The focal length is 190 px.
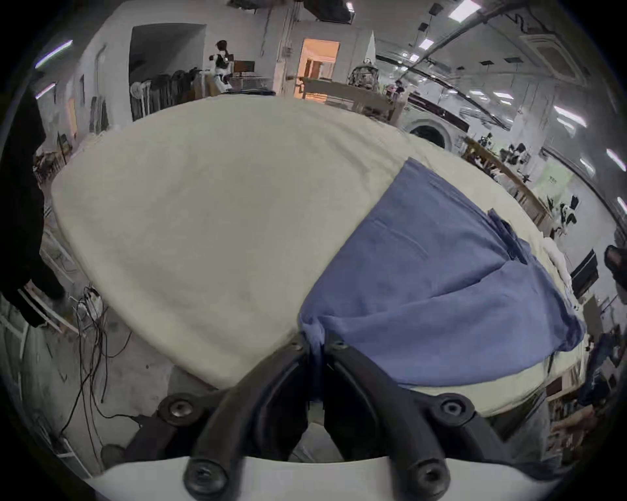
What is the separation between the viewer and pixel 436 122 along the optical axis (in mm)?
1034

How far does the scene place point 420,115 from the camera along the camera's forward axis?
1047mm

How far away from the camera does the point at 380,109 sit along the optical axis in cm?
123.7

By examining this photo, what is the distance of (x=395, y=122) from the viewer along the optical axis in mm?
1181

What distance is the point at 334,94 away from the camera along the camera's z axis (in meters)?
1.220

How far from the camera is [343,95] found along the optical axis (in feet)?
3.937

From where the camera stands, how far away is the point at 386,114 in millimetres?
1270
